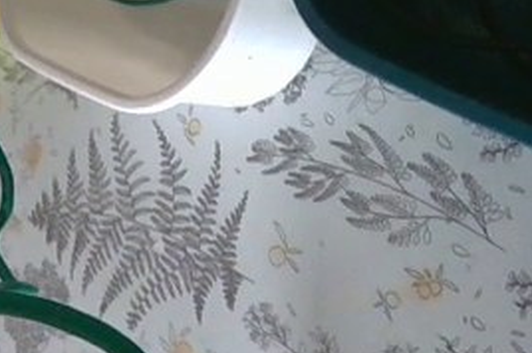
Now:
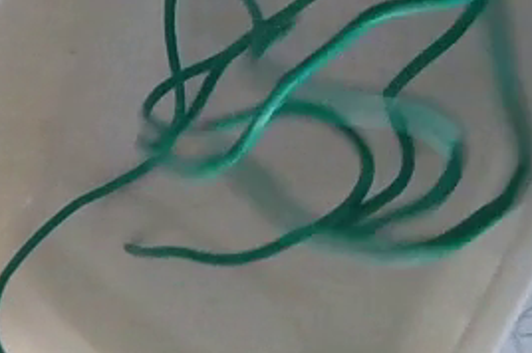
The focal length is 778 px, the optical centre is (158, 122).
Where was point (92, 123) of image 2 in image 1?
out of view
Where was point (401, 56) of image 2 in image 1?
out of view
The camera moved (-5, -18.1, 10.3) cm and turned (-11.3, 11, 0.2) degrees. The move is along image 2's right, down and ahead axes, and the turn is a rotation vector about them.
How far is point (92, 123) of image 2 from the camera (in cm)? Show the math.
In image 1: out of view, so can't triangulate
Depth ≈ 24.4 cm
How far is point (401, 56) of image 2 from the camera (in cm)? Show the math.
In image 1: out of view, so can't triangulate
Depth ≈ 18.6 cm
